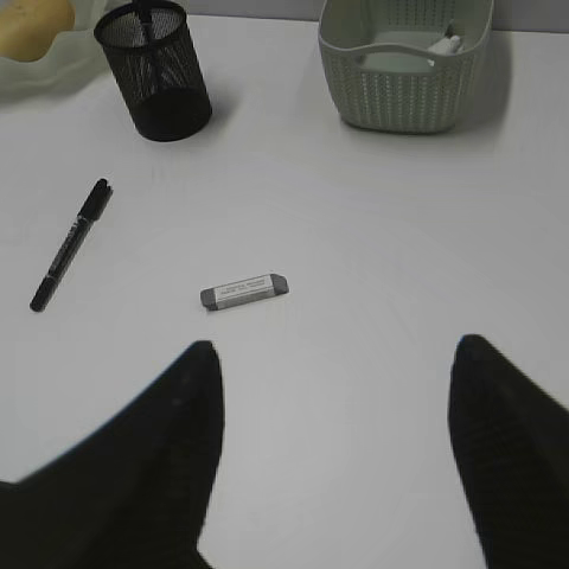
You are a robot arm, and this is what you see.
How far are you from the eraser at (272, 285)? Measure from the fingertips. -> 318 millimeters
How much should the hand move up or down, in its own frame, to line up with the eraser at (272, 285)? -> down: 122 millimeters
